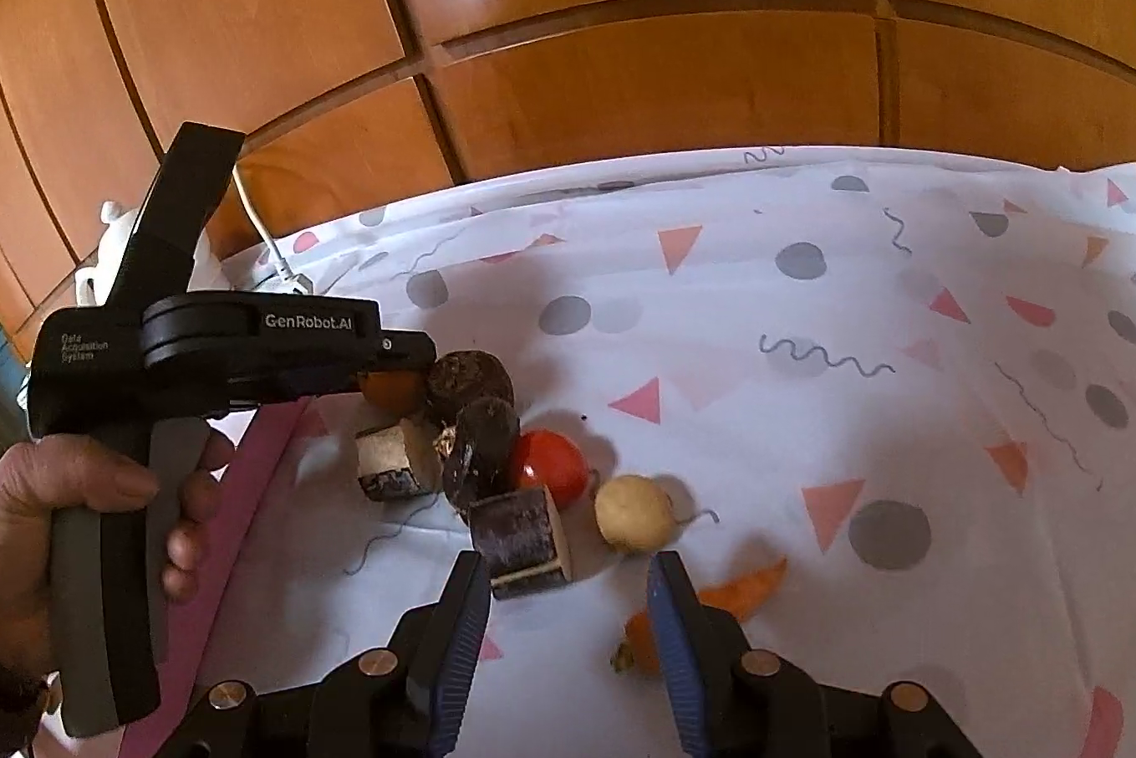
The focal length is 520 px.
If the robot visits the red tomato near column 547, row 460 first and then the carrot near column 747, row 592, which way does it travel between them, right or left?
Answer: right
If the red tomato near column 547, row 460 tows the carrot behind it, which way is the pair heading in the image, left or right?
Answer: left
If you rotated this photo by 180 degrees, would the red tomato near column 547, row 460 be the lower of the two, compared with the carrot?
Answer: yes
